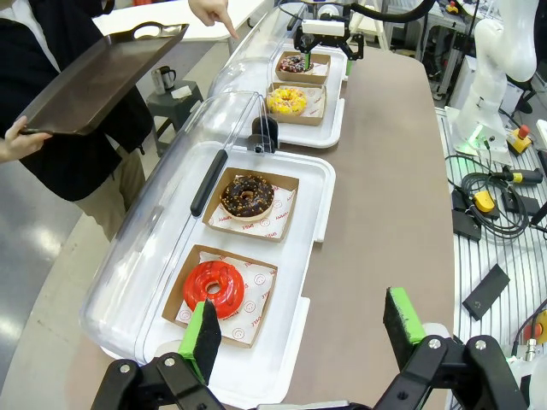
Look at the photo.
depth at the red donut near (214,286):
45 cm
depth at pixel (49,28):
45 cm
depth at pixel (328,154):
64 cm
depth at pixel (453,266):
48 cm
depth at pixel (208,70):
242 cm
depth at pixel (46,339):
120 cm
